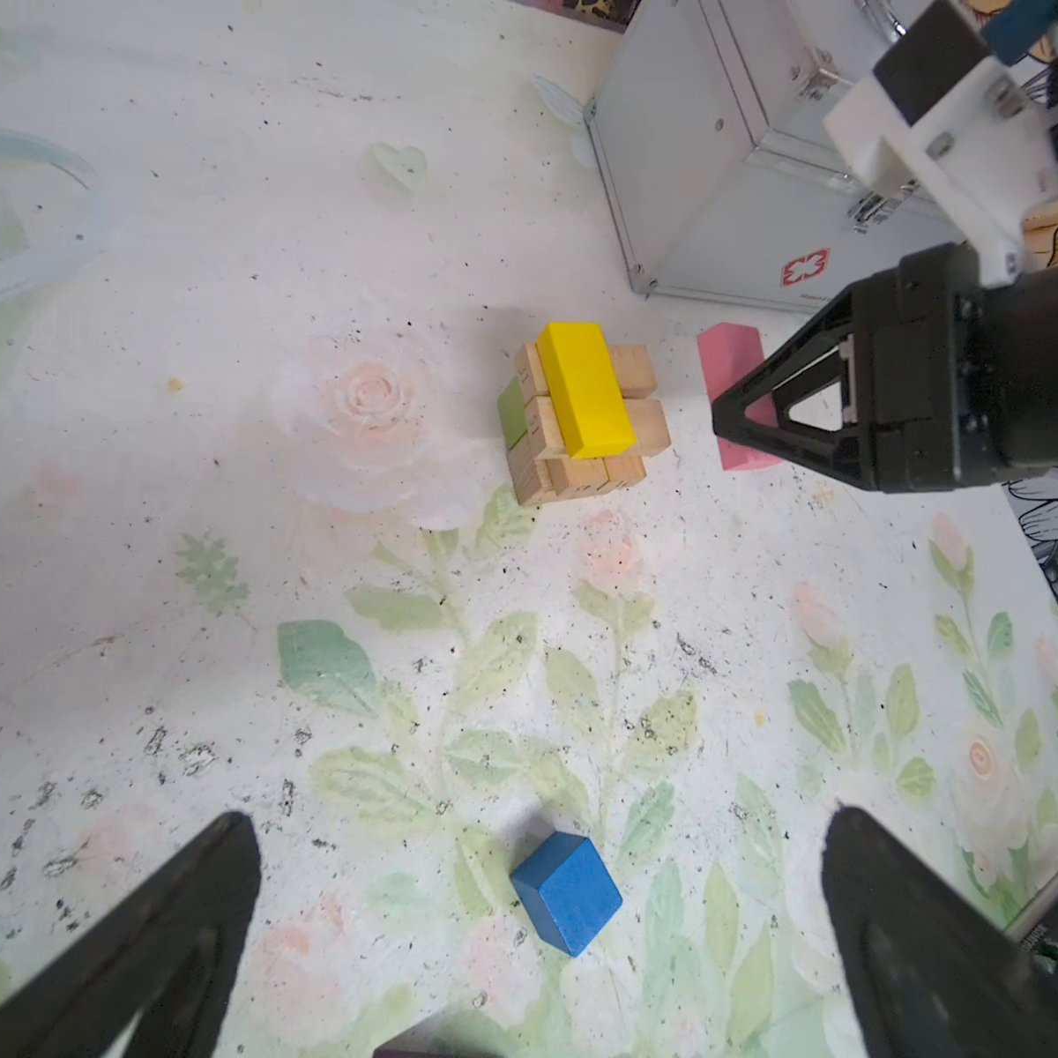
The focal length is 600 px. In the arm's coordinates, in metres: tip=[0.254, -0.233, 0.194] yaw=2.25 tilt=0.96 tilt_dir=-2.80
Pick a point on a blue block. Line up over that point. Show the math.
Blue block: pixel (562, 883)
Spot straight below the gripper: (353, 818)
Gap right in the image ≈ 0.081 m
Gap up in the image ≈ -0.023 m
Image right, in the arm's axes = (cos(yaw), sin(yaw)) = (cos(2.25), sin(2.25)) = (-0.628, 0.778)
Image up, in the arm's axes = (-sin(yaw), cos(yaw)) = (-0.778, -0.628)
Move = gap right × image right + gap up × image up = 0.081 × (-0.628, 0.778) + (-0.023) × (-0.778, -0.628) = (-0.033, 0.077) m
Goal = tip + move = (0.254, -0.233) + (-0.033, 0.077) = (0.221, -0.156) m
Distance to move = √((-0.033)² + 0.077²) = 0.084 m
Lined up before moving (within 0.02 m)? 0.084 ≥ 0.02, so no
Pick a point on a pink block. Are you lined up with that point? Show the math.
Pink block: pixel (727, 346)
Spot straight below the gripper: (353, 818)
Gap right in the image ≈ 0.123 m
Gap up in the image ≈ 0.178 m
Image right, in the arm's axes = (cos(yaw), sin(yaw)) = (cos(2.25), sin(2.25)) = (-0.628, 0.778)
Image up, in the arm's axes = (-sin(yaw), cos(yaw)) = (-0.778, -0.628)
Move = gap right × image right + gap up × image up = 0.123 × (-0.628, 0.778) + 0.178 × (-0.778, -0.628) = (-0.216, -0.016) m
Goal = tip + move = (0.254, -0.233) + (-0.216, -0.016) = (0.038, -0.249) m
Distance to move = √((-0.216)² + (-0.016)²) = 0.217 m
Lined up (within 0.02 m)? 0.217 ≥ 0.02, so no
